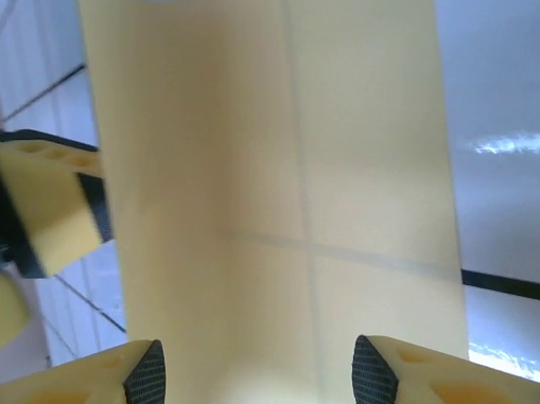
Is the point at column 311, row 171 at a shallower depth than the point at column 464, row 210? (Y/N)
N

Please report the distance between the lens and the point at column 183, row 62. Measure in inches. Leave out the unit.
7.2

Please determine how far apart the point at column 311, row 171 and the point at column 475, row 306 are. Measure in inches. Leave out the unit.
2.4

